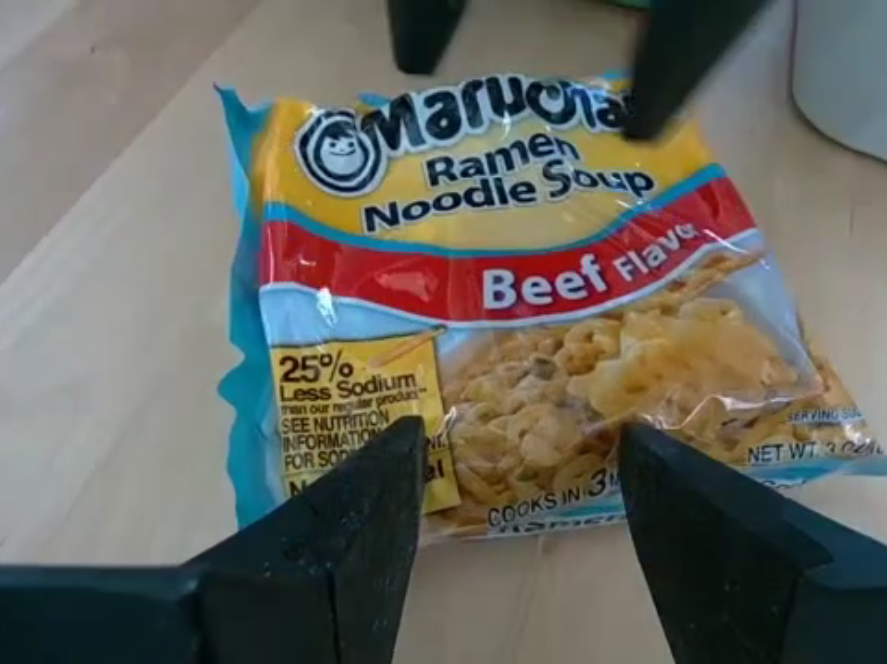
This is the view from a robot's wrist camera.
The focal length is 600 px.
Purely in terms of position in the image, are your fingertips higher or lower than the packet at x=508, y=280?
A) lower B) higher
A)
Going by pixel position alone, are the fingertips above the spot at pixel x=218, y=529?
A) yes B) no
A)
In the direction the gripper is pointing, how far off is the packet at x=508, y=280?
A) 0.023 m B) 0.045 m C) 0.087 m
A)
